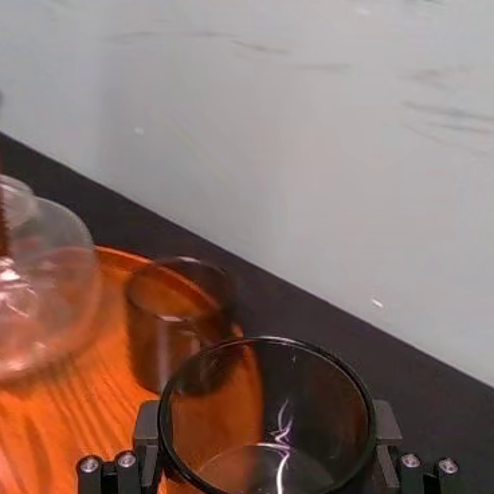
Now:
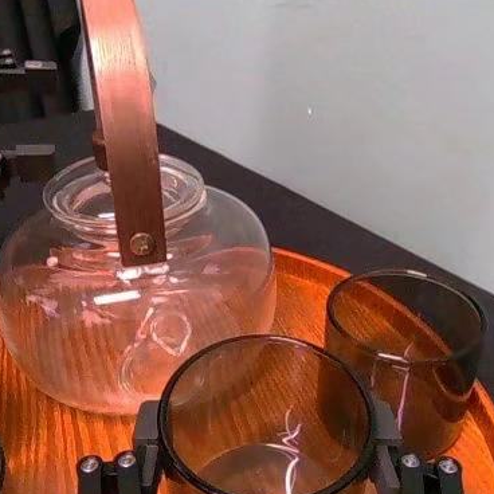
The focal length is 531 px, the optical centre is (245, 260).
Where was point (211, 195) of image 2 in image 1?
[41, 205]
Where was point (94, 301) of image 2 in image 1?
out of view
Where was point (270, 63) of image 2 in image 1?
[102, 87]
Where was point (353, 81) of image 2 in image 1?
[170, 107]
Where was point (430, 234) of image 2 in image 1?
[235, 231]
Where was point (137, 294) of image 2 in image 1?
out of view
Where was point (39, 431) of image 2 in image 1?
out of view
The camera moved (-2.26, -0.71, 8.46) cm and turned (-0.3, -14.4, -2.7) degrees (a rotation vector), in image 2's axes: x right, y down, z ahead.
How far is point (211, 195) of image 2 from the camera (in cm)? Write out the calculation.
In image 1: (41, 205)
Lens distortion: small
Corrected for the turn = (41, 205) rotated by (0.3, 14.4, 2.7) degrees = (186, 200)
Shift in x = 186 - 211 = -25 px
Pixels from centre = 186 - 245 = -59 px
Depth = (focal length * move right - pixels from centre * move ahead) / shift = (531 * (-2.26) - (-59) * 8.46) / (-25) = (-1200.06 - (-499.14)) / (-25) = -700.92 / (-25) = 28.0 cm
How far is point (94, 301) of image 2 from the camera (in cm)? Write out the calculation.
In image 1: out of view, so can't triangulate
Depth ≈ 22.8 cm
